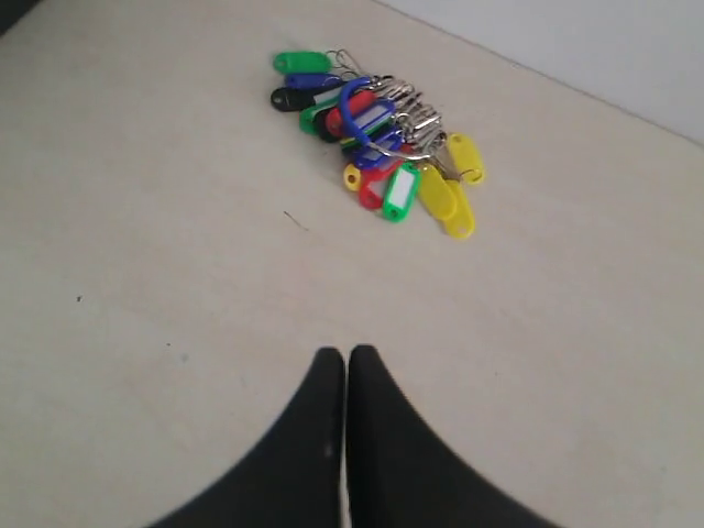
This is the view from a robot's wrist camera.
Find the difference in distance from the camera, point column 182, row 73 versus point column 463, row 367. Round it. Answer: Estimated 7 cm.
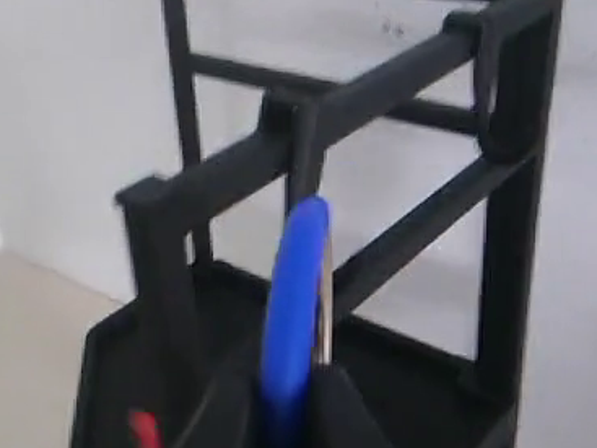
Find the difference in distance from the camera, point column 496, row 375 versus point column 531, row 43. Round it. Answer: Estimated 10 cm.
